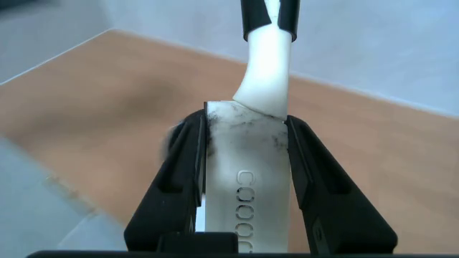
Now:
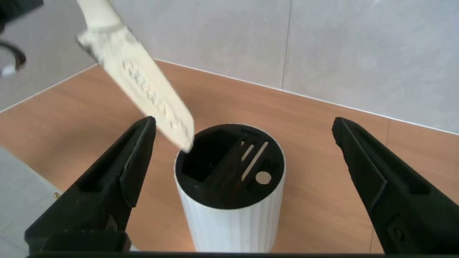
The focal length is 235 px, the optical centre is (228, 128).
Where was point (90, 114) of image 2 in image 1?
[77, 97]
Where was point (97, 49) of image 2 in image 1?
moved
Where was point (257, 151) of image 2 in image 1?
hidden
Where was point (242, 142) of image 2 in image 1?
hidden
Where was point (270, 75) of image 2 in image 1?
hidden
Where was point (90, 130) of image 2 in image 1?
[78, 114]
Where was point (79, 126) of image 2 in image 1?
[66, 110]
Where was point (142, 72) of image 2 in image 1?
moved
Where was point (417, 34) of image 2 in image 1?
[420, 13]
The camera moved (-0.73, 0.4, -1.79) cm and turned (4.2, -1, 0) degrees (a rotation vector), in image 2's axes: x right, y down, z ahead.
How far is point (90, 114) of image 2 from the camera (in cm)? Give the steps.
In image 1: (77, 97)
Lens distortion: small
Without the rotation = (77, 97) rotated by (-4.2, 1, 0) degrees = (84, 115)
Disparity in x = 84 - 90 = -6 px, too small to triangulate
Estimated depth ~ 75.1 cm
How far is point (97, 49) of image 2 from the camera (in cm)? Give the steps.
In image 1: it moved, so can't triangulate
Estimated depth ~ 22.6 cm
